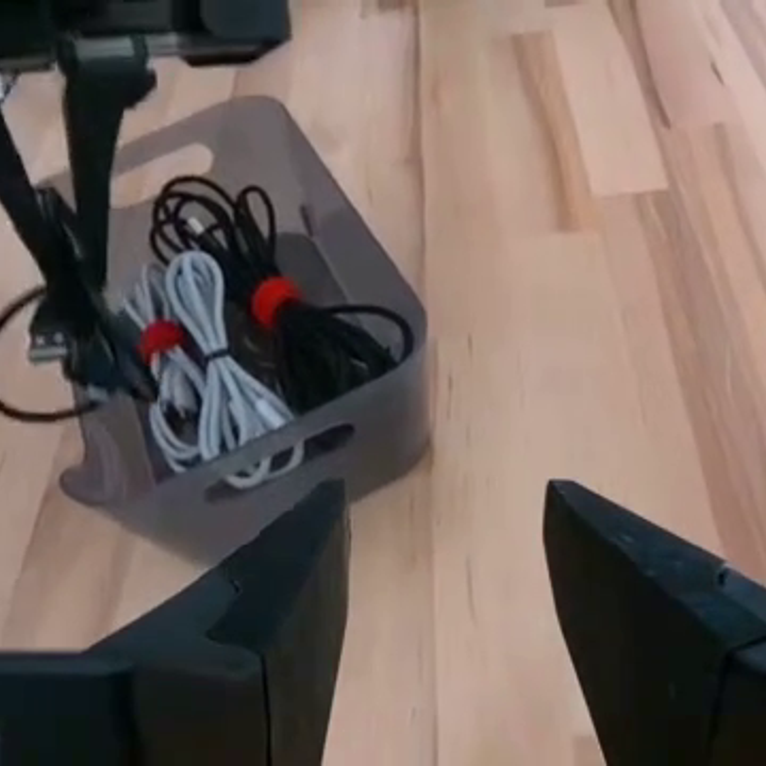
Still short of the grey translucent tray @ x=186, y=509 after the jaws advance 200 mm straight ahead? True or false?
false

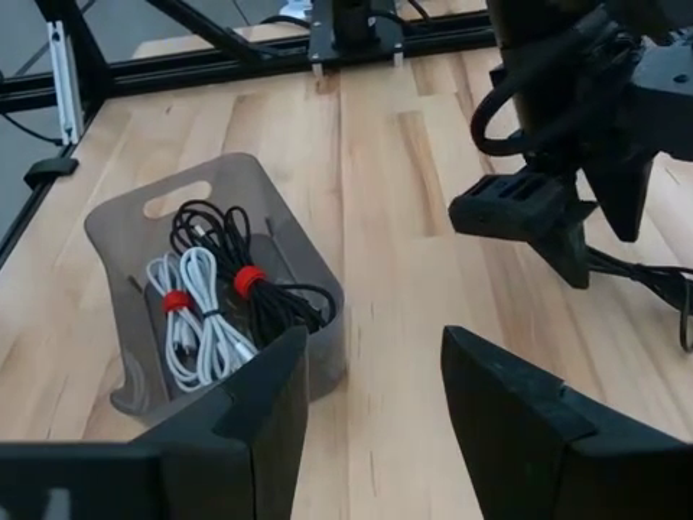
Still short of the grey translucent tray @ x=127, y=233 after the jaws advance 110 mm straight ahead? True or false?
true

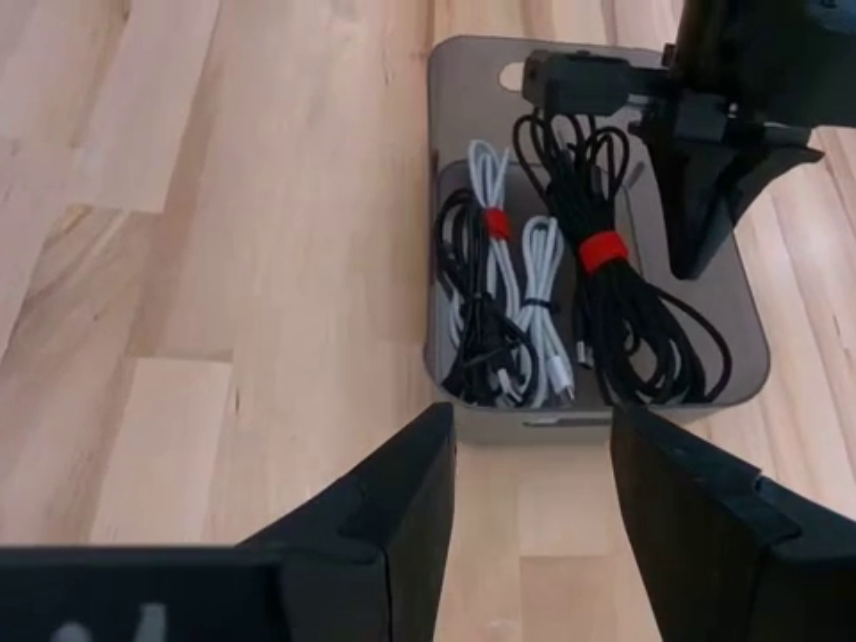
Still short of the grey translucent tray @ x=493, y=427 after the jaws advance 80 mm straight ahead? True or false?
true

